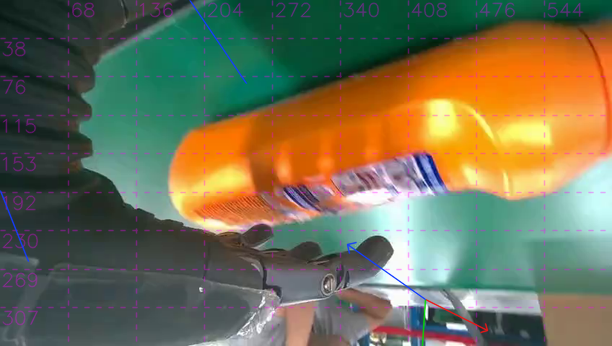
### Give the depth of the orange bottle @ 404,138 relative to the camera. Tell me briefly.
I'd estimate 0.140 meters.

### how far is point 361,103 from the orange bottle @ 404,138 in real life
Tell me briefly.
roughly 0.027 meters

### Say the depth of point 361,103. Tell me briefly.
Roughly 0.149 meters.

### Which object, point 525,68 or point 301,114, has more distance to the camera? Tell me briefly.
point 301,114

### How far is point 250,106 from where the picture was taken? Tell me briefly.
Maybe 0.210 meters.

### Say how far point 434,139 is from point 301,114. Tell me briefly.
That's roughly 0.069 meters.

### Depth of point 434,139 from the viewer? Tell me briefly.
It's 0.135 meters away.

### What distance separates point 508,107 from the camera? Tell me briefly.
About 0.120 meters.

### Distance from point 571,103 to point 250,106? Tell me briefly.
~0.167 meters

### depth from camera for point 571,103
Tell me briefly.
It's 0.114 meters away.

